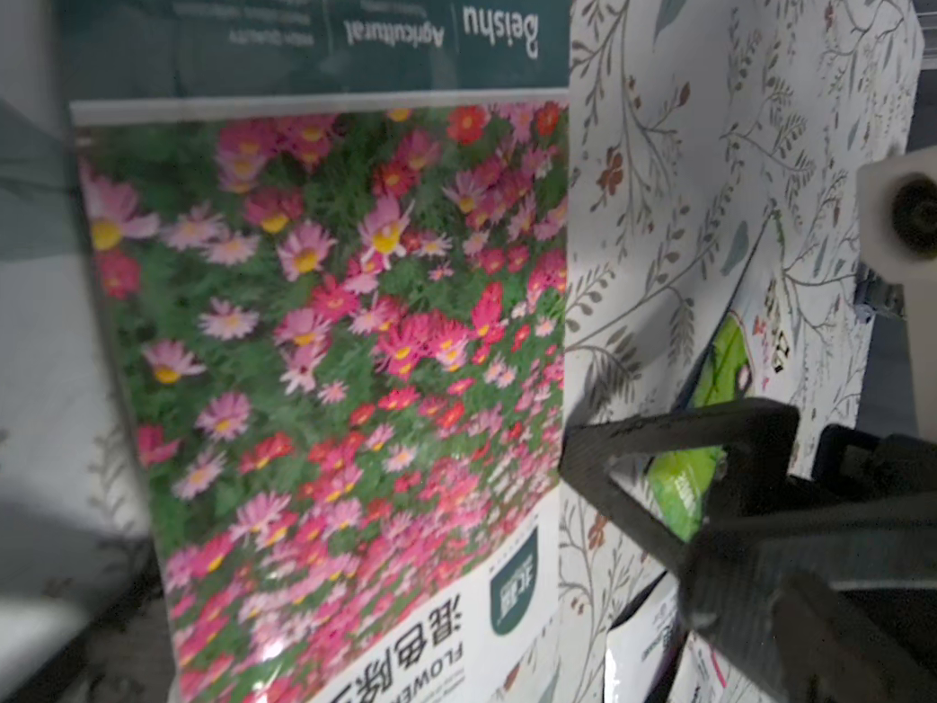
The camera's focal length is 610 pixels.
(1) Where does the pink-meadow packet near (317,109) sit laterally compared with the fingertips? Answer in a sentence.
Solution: My estimate is 1.0 inches to the left.
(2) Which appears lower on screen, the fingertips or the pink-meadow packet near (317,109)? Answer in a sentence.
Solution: The fingertips are lower in the photo.
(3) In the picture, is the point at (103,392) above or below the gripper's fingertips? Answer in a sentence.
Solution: In the picture, the point at (103,392) is above the gripper's fingertips.
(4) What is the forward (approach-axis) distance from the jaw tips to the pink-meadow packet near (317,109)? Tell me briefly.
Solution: About 1.6 inches.
